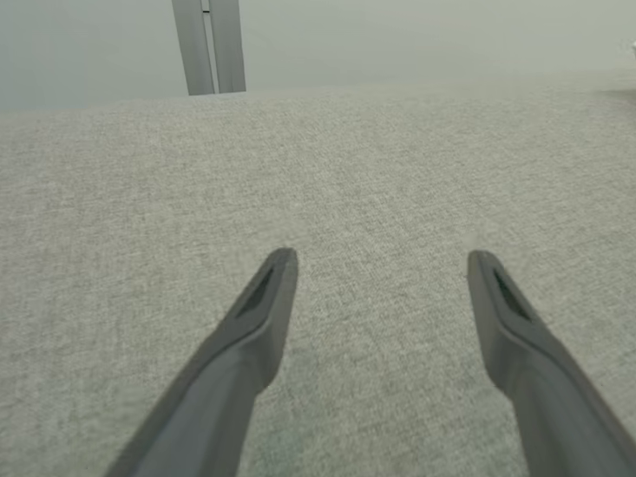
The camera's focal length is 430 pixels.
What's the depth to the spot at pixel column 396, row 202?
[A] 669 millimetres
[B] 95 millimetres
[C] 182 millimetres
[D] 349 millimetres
[C]
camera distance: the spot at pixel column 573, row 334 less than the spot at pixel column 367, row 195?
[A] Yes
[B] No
[A]
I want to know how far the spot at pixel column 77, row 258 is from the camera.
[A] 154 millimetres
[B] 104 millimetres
[A]
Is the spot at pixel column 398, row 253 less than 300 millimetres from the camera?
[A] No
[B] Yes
[B]
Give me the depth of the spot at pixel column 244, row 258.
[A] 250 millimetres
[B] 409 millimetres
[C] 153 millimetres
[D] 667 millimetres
[C]
